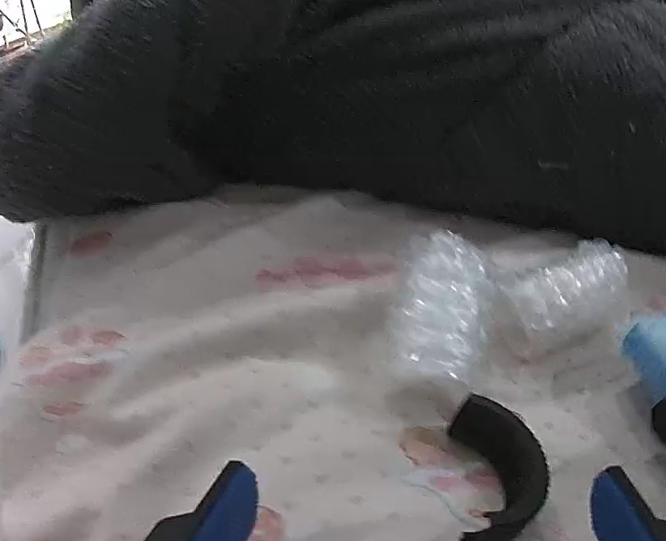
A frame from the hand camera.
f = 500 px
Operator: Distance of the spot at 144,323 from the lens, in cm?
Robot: Approximately 19.8 centimeters
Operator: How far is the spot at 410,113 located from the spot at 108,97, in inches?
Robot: Approximately 5.8 inches
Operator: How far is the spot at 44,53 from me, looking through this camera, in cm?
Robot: Approximately 19.9 centimeters
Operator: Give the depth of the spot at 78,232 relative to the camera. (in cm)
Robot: Approximately 26.4 centimeters
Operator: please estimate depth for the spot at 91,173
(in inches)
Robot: Approximately 9.0 inches
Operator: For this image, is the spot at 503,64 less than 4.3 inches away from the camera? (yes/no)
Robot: No
